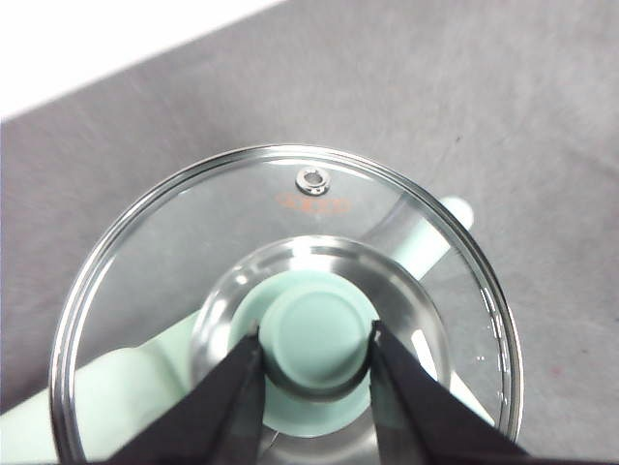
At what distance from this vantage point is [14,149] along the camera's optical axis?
46.3cm

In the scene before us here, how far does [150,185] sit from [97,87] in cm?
14.6

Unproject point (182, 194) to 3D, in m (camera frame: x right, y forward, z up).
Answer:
(-0.052, 0.171, 0.015)

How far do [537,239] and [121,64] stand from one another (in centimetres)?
50.2

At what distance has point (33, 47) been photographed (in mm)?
431

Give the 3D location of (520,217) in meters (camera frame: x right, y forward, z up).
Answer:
(0.217, 0.469, 0.016)

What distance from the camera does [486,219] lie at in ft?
1.528

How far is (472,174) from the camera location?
0.487 meters

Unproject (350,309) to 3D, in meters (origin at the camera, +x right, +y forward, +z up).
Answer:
(0.009, 0.111, -0.019)

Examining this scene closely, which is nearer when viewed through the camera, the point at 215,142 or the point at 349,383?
the point at 349,383

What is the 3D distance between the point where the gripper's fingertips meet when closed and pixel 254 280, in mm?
47

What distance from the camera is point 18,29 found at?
40.7 centimetres

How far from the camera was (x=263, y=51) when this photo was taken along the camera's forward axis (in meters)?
0.539

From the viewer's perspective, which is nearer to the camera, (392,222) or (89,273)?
(89,273)

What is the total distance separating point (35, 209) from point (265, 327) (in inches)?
16.75

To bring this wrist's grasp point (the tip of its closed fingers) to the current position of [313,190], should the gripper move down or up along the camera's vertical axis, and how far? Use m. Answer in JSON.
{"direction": "up", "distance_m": 0.047}

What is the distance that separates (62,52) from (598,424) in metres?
0.626

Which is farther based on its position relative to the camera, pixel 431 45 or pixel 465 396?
pixel 431 45

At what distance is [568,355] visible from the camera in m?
0.413

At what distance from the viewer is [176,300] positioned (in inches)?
6.71

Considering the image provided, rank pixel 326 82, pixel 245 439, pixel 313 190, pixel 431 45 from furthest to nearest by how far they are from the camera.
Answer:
pixel 431 45
pixel 326 82
pixel 313 190
pixel 245 439

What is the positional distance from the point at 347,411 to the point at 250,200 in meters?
0.091

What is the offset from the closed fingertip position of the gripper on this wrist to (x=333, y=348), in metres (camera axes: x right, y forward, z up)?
(0.003, -0.017, 0.002)

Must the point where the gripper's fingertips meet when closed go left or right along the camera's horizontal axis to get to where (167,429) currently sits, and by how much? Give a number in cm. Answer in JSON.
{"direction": "left", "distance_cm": 2.6}

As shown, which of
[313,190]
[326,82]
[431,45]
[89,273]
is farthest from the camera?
[431,45]

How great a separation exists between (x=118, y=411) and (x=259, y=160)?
121mm

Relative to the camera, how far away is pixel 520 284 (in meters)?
0.438
